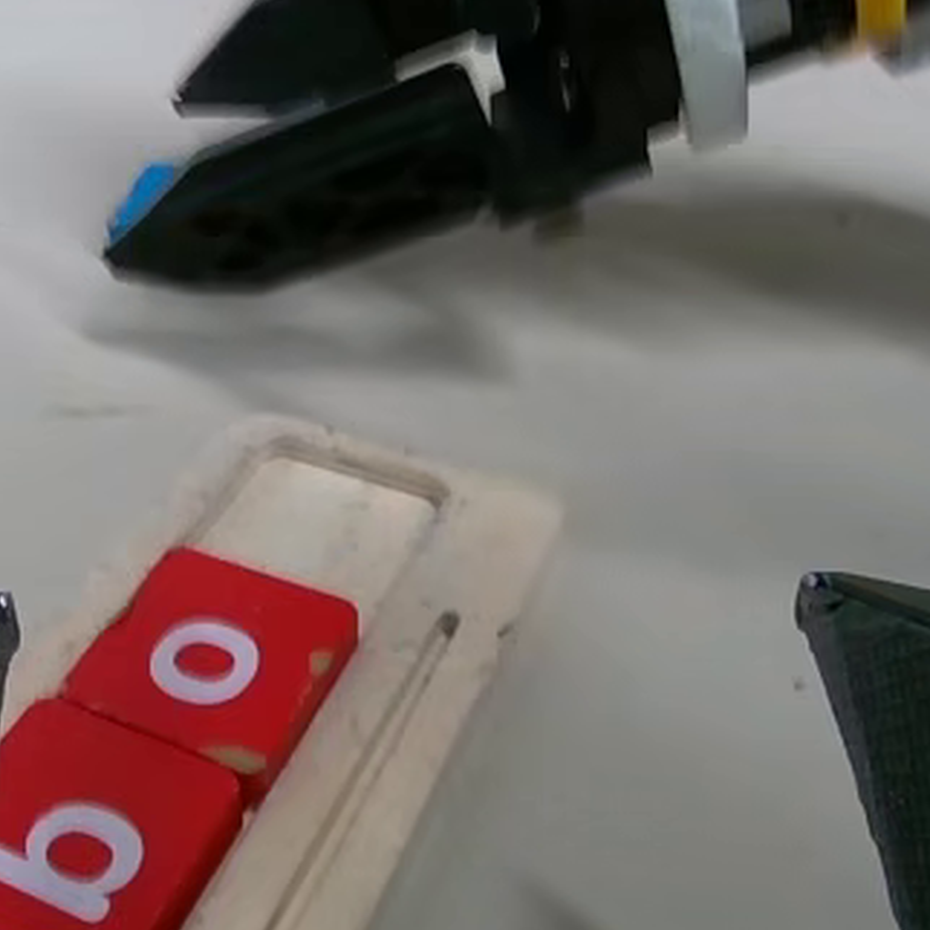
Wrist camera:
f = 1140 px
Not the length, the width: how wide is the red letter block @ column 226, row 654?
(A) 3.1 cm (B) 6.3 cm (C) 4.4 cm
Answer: A
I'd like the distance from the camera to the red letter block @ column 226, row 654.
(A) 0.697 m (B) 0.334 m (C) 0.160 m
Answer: C
